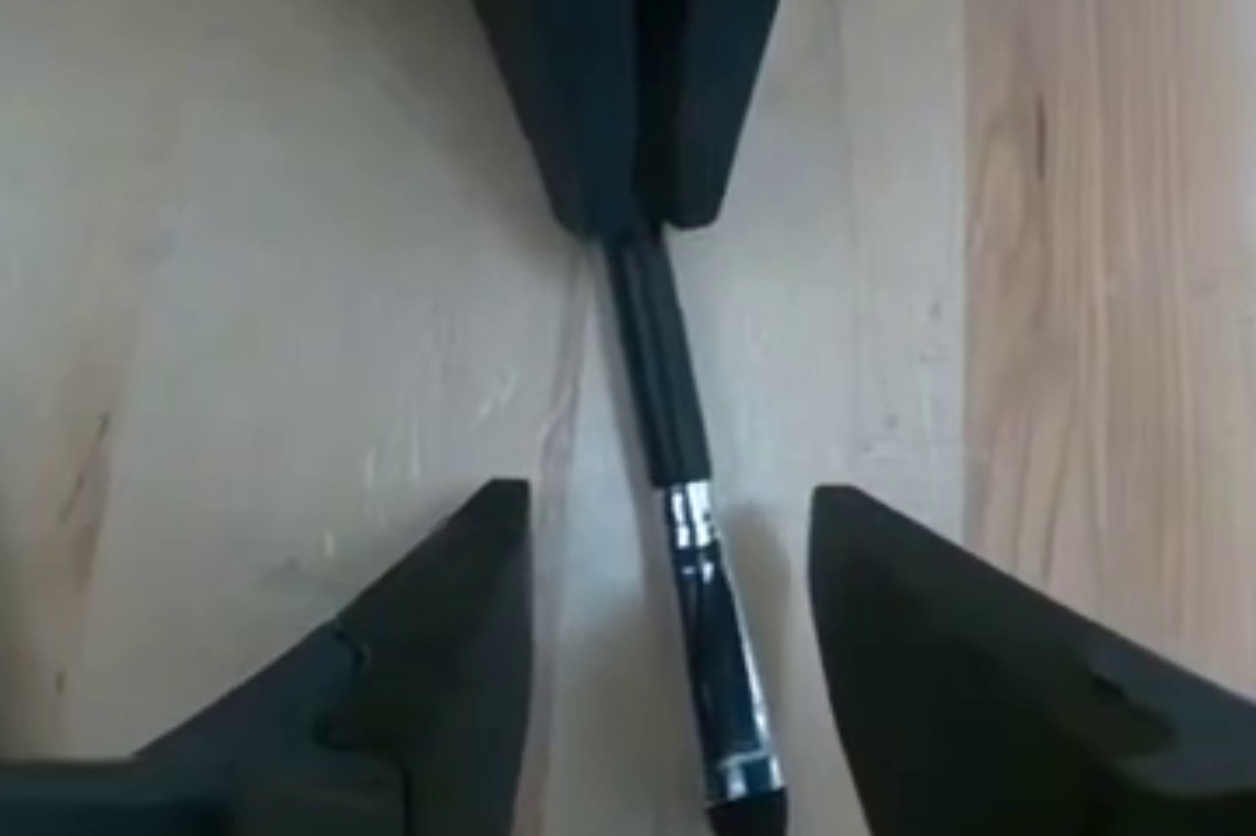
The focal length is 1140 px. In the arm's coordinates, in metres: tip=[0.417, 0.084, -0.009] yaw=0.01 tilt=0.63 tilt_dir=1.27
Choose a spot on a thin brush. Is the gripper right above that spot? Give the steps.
Thin brush: pixel (743, 778)
Going straight down, the gripper lands at: (673, 519)
Gap right in the image ≈ 0.005 m
Gap up in the image ≈ -0.023 m
Image right, in the arm's axes = (cos(yaw), sin(yaw)) = (cos(0.01), sin(0.01)) = (1.000, 0.010)
Image up, in the arm's axes = (-sin(yaw), cos(yaw)) = (-0.010, 1.000)
Move = gap right × image right + gap up × image up = 0.005 × (1.000, 0.010) + (-0.023) × (-0.010, 1.000) = (0.005, -0.023) m
Target = tip + move = (0.417, 0.084) + (0.005, -0.023) = (0.422, 0.061) m
Length of the move = √(0.005² + (-0.023)²) = 0.024 m
Lined up (within 0.02 m)? 0.024 ≥ 0.02, so no
